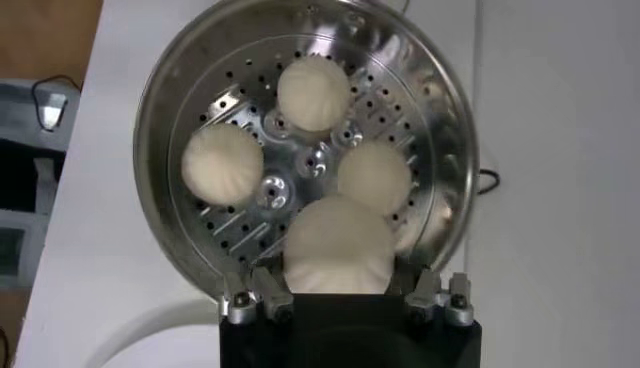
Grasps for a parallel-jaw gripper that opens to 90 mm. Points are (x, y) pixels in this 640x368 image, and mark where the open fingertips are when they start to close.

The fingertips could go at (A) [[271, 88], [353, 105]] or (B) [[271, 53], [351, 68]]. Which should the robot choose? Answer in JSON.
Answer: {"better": "A", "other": "slips"}

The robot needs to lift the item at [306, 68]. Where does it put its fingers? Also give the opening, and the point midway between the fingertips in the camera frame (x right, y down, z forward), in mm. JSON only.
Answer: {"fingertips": [[271, 82], [353, 110]], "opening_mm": 90, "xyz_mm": [-11, -92, 342]}

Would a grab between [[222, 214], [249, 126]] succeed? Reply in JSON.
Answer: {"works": true}

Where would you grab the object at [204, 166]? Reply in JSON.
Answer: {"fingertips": [[214, 122], [244, 207]]}

